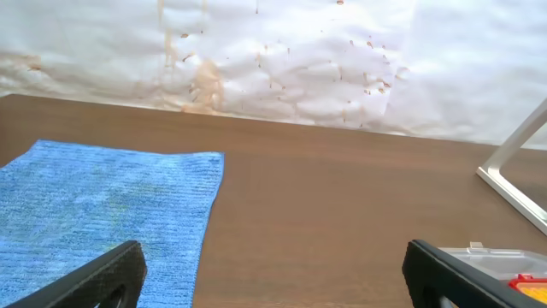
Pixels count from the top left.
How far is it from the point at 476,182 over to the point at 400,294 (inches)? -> 12.8 inches
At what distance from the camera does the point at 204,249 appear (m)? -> 0.304 metres
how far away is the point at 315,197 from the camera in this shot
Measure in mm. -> 404 millimetres
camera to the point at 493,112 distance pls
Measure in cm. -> 61.3 centimetres
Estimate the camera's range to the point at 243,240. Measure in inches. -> 12.6 inches
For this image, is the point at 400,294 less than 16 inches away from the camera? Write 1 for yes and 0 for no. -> 1
